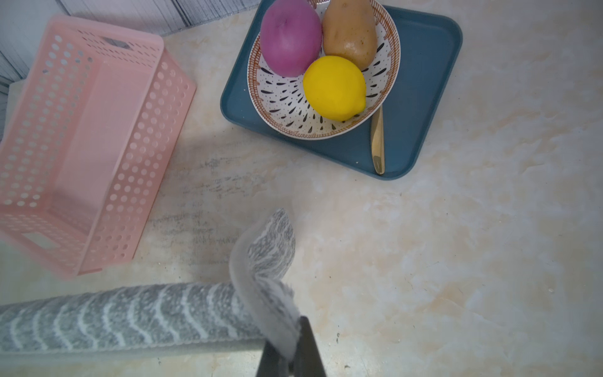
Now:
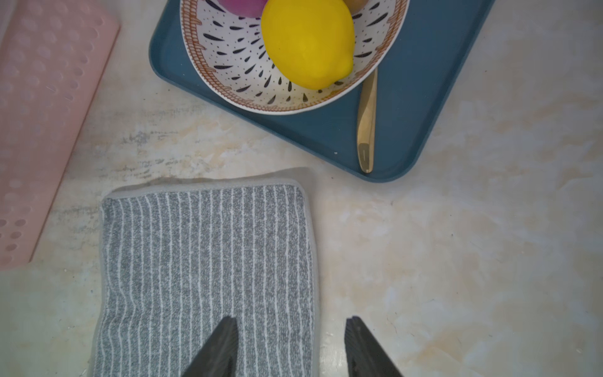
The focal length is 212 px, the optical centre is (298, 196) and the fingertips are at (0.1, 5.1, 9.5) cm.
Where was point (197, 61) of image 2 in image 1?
[260, 109]
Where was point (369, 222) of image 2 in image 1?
[385, 209]
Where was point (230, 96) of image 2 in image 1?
[283, 130]
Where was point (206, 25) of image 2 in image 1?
[262, 85]
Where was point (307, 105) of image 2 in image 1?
[336, 131]
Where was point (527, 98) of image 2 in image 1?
[490, 114]
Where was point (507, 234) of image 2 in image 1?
[487, 209]
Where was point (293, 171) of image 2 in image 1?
[326, 178]
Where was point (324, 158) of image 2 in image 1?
[349, 166]
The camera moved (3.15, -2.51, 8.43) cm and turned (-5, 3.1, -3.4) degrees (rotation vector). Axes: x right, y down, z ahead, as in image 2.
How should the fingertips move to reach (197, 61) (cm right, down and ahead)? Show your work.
In image 1: (260, 109)
Lens distortion: small
Without the rotation = (260, 109) rotated by (5, -3.1, 3.4) degrees = (252, 83)
Parallax in x = 252 - 197 = 55 px
Pixels from centre = 252 - 298 = -46 px
Depth = (focal length · move right - pixels from centre · move ahead) / parallax = (212 · 3.15 - (-46) · 8.43) / 55 = (667.8 - (-387.78)) / 55 = 1055.58 / 55 = 19.2 cm
Right of the camera ≈ -9.2 cm
Down from the camera ≈ -11.4 cm
From the fingertips = (right, down, depth) - fingertips = (-9.2, -11.4, 19.2) - (0.1, 5.1, 9.5) = (-9.3, -16.5, 9.7) cm
Between the fingers? no
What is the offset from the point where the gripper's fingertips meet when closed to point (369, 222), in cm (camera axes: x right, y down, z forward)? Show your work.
In image 1: (385, 209)
Lens distortion: small
Without the rotation = (385, 209) rotated by (5, -3.1, 3.4) degrees = (371, 195)
Parallax in y = 195 - 222 = -27 px
Pixels from centre = 195 - 196 = -1 px
Depth = (focal length · move down - pixels from centre · move ahead) / parallax = (212 · (-2.51) - (-1) · 8.43) / (-27) = (-532.12 - (-8.43)) / (-27) = -523.69 / (-27) = 19.4 cm
Right of the camera ≈ 6.5 cm
Down from the camera ≈ 2.2 cm
From the fingertips = (right, down, depth) - fingertips = (6.5, 2.2, 19.4) - (0.1, 5.1, 9.5) = (6.4, -2.9, 9.9) cm
Between the fingers? no
